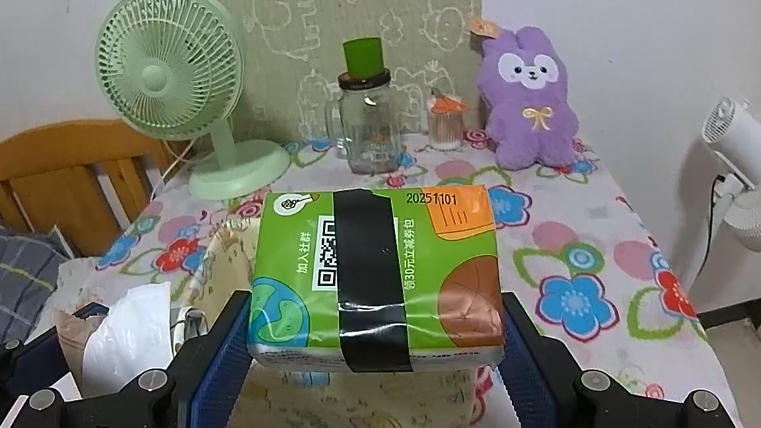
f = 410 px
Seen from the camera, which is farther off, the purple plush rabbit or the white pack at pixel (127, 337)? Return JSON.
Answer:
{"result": "purple plush rabbit"}
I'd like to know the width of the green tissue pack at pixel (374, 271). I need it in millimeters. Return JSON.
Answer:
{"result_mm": 68}
